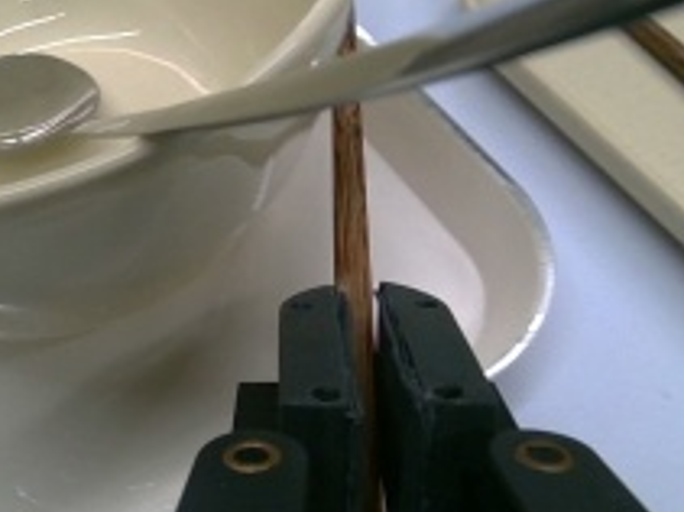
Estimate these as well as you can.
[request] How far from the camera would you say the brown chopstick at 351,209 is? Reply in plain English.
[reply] Close to 12.2 centimeters.
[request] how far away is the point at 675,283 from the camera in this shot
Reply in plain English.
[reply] Looks like 15.2 centimeters.
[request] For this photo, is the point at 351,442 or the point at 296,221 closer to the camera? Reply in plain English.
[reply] That would be the point at 351,442.
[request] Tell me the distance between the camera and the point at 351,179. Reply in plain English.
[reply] 12.7 centimeters from the camera.
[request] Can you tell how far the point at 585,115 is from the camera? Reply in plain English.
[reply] The point at 585,115 sits about 17.4 centimeters away.
